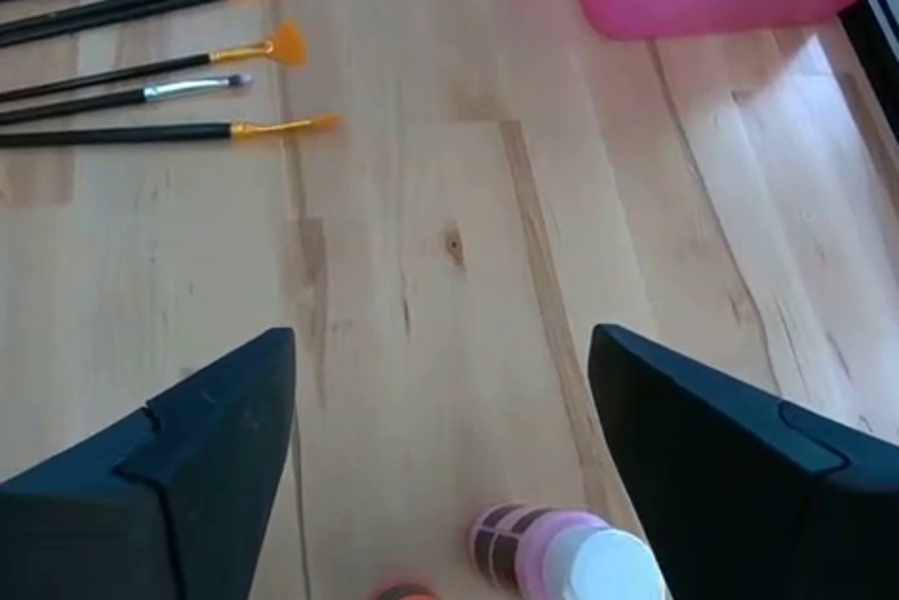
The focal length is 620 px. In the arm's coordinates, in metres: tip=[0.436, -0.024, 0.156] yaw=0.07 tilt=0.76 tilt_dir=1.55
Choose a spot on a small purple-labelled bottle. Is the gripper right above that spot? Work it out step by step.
Small purple-labelled bottle: pixel (551, 549)
Going straight down, the gripper lands at: (389, 446)
Gap right in the image ~ 0.042 m
Gap up in the image ~ -0.035 m
Image right, in the arm's axes = (cos(yaw), sin(yaw)) = (cos(0.07), sin(0.07)) = (0.998, 0.070)
Image up, in the arm's axes = (-sin(yaw), cos(yaw)) = (-0.070, 0.998)
Move = gap right * image right + gap up * image up = 0.042 * (0.998, 0.070) + (-0.035) * (-0.070, 0.998) = (0.044, -0.032) m
Target = tip + move = (0.436, -0.024) + (0.044, -0.032) = (0.480, -0.056) m
Length of the move = sqrt(0.044**2 + (-0.032)**2) = 0.054 m
Lined up (within 0.02 m)? 0.054 >= 0.02, so no
